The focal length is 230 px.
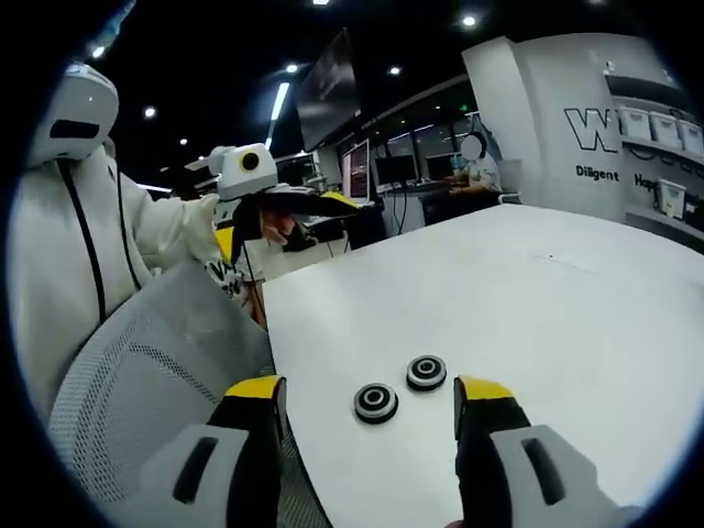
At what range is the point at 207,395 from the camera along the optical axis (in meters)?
0.17

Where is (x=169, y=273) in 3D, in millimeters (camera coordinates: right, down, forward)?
(-267, 3, 245)

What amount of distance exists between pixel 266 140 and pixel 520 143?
446.0 cm

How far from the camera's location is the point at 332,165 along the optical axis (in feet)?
15.13

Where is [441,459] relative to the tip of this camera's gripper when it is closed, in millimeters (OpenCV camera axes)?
(64, 98, 16)

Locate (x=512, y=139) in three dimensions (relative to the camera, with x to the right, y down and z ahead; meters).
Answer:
(1.539, -1.348, 1.735)

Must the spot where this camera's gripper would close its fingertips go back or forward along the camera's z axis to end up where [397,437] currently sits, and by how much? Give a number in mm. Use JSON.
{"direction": "forward", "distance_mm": 49}

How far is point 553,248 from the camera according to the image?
44.0 centimetres

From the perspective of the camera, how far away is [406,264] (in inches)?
21.54

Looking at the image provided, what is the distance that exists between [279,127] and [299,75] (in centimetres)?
177.6

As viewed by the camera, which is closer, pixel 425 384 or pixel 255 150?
pixel 425 384

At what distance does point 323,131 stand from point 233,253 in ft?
2.71

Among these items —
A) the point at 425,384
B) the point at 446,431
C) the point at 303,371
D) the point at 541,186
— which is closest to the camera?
the point at 446,431

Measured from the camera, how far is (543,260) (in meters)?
0.41

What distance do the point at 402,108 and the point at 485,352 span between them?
4623 millimetres

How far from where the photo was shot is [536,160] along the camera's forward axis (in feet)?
5.26

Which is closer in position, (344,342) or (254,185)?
(254,185)

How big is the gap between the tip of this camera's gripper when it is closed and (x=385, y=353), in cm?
17.3

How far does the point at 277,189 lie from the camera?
270mm

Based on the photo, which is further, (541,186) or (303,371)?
(541,186)

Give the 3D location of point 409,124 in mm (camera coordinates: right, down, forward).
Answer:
(891, -2695, 3636)

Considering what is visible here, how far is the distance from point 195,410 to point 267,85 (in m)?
3.70

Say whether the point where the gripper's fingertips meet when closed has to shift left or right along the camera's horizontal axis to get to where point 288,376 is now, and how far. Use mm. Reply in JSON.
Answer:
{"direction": "left", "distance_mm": 101}

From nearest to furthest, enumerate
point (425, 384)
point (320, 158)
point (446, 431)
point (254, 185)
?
point (446, 431) < point (425, 384) < point (254, 185) < point (320, 158)

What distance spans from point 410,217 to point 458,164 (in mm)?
977

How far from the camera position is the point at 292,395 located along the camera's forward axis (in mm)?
247

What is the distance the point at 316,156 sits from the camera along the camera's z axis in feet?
14.78
